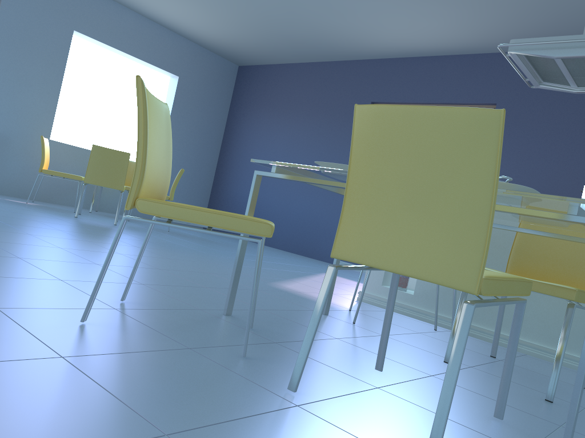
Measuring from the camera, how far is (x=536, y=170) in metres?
4.70

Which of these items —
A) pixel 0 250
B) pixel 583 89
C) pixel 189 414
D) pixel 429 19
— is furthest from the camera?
pixel 429 19

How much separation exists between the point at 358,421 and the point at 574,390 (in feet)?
1.63

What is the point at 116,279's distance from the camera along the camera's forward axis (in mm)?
2129

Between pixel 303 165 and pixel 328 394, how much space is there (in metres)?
0.77

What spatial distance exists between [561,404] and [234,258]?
2845 mm

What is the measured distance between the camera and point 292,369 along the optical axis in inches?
54.7

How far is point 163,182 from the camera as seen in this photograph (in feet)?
5.49

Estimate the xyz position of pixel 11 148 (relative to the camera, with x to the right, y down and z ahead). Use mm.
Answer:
(-3013, -757, 5437)

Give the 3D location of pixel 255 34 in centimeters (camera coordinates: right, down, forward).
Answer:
(-44, -222, 610)

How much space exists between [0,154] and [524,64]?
16.6 feet

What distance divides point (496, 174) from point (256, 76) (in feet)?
21.9

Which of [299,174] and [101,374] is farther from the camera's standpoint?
[299,174]

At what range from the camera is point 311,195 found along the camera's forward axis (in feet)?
20.9

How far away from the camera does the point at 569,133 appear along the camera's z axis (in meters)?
4.57

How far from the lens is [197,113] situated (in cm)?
717

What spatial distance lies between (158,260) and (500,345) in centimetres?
194

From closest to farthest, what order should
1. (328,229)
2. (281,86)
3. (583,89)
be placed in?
1. (583,89)
2. (328,229)
3. (281,86)

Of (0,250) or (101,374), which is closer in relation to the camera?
(101,374)

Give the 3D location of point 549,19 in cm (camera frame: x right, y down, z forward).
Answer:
(214, -167, 421)

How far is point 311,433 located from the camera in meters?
0.99

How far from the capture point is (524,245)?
2.15m
